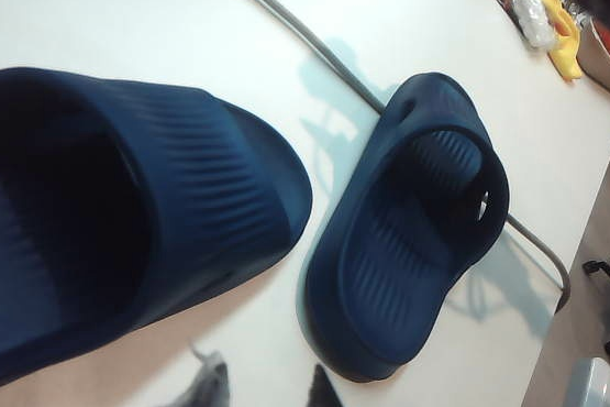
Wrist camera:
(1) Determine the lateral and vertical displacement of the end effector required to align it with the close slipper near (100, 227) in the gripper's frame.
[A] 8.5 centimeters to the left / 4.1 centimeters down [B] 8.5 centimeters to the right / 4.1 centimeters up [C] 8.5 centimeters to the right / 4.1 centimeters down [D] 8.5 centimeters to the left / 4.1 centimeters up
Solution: A
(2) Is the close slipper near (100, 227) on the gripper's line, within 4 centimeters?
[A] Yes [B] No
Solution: B
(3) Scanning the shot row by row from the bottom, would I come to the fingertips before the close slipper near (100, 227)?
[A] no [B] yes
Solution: B
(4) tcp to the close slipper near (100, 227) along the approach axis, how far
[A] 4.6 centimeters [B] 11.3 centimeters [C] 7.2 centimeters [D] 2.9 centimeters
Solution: B
